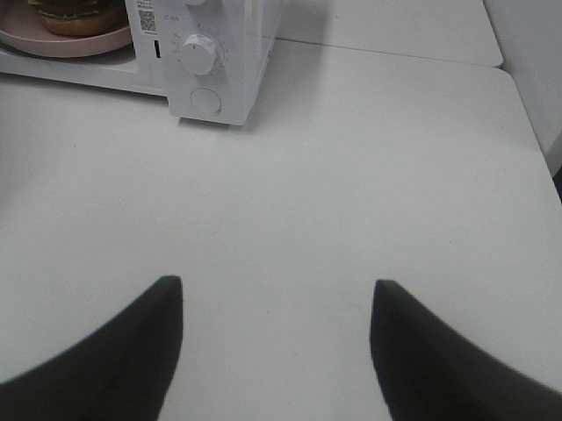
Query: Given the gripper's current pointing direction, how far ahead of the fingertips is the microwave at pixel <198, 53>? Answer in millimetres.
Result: Roughly 354 millimetres ahead of the tips.
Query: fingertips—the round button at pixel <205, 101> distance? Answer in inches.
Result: My estimate: 15.9 inches.
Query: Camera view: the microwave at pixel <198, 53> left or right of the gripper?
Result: Left, judging by the image.
